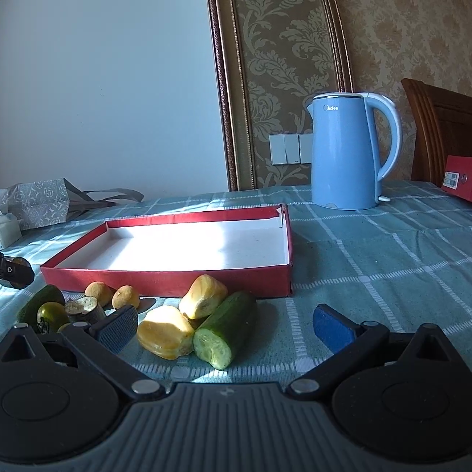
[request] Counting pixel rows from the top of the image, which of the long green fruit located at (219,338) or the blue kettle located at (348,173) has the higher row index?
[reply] the long green fruit
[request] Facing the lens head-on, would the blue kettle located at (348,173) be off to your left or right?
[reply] left
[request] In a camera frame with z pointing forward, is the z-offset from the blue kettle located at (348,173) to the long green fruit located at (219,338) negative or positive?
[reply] negative
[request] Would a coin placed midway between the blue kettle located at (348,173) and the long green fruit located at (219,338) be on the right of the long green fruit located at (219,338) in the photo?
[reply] yes
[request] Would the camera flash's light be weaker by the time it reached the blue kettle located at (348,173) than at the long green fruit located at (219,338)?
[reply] yes
